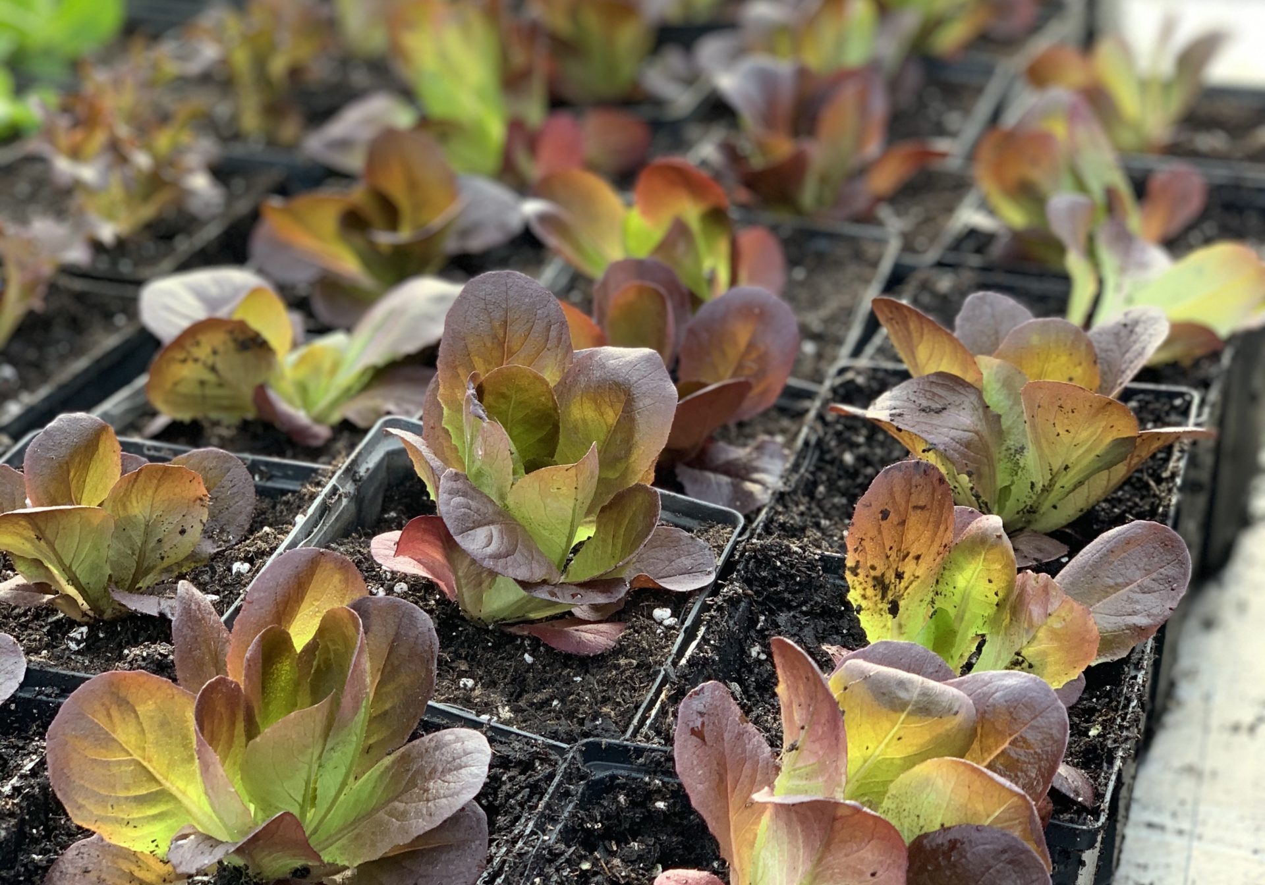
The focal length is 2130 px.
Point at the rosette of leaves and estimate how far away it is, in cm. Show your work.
Location: (543, 472)
Edges: (497, 274), (585, 654)
Span in pixels = sqrt((585 - 497)^2 + (654 - 274)^2) = 390 px
Actual span ≈ 8.5 cm
Depth = focal length * actual span / span in pixels = 2130 * 8.5 / 390 = 46.4 cm
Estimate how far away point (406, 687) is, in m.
0.421
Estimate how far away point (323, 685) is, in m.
0.421
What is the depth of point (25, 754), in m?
0.445
